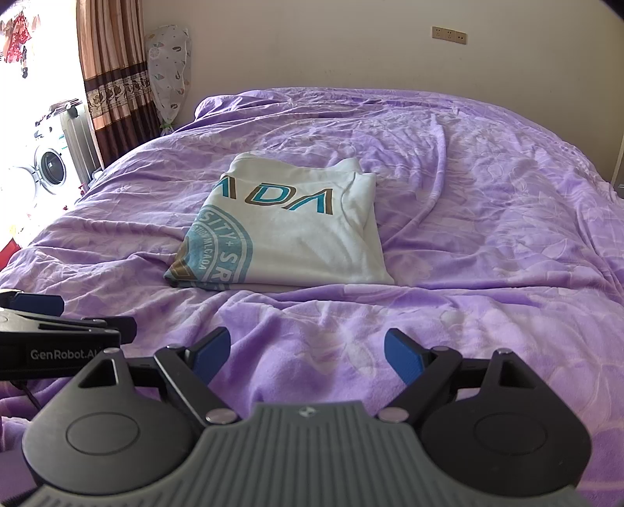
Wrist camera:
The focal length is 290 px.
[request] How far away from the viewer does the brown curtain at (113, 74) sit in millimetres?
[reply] 1164 mm
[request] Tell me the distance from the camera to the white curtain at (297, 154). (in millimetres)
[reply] The camera can't see the white curtain from here.
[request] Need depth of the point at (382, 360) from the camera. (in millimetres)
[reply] 168 mm
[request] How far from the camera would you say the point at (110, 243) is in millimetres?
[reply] 360 mm
